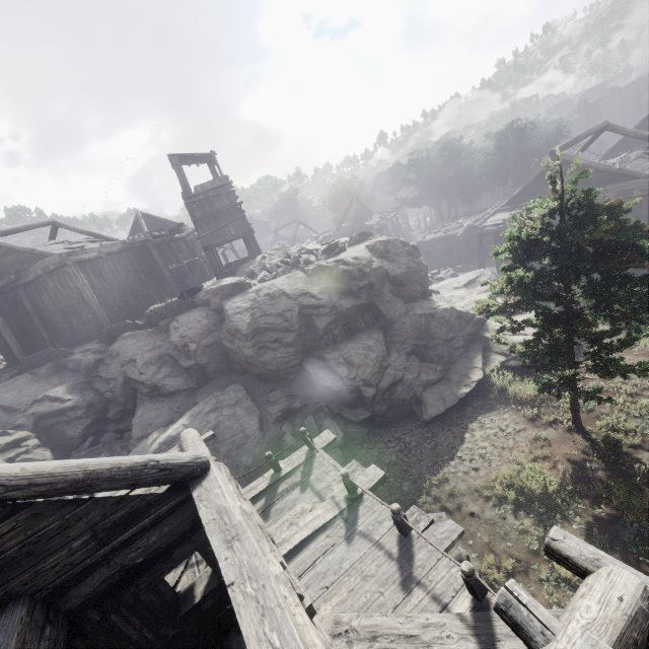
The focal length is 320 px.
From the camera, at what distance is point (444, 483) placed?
10.1 metres

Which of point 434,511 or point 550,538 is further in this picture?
point 434,511

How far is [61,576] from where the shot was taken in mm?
4188

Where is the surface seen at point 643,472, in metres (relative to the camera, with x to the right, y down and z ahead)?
(8.50, 3.93, 8.65)

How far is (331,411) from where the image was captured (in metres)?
13.5

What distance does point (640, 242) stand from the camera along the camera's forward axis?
8.05 metres

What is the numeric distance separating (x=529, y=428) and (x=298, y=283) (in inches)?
428

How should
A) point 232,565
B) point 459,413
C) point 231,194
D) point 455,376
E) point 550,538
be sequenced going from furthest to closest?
point 231,194 → point 455,376 → point 459,413 → point 232,565 → point 550,538

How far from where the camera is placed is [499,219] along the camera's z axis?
22203 millimetres

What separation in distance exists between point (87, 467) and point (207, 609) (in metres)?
3.60

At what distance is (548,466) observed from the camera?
31.4ft

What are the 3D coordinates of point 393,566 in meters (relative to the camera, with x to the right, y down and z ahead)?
(1.23, 4.29, 5.75)

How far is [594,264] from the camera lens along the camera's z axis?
815 centimetres

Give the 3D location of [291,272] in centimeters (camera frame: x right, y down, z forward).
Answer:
(-171, -271, 1681)

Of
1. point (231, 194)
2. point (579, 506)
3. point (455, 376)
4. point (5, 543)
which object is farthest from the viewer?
point (231, 194)

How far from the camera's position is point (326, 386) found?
13.5 metres

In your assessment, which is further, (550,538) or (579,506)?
(579,506)

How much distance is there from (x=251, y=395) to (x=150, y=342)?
752cm

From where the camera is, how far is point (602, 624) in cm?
228

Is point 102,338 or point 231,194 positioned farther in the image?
point 231,194

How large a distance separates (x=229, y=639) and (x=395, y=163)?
4988 centimetres

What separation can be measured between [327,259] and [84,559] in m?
14.3

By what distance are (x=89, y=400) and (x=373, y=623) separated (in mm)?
18752
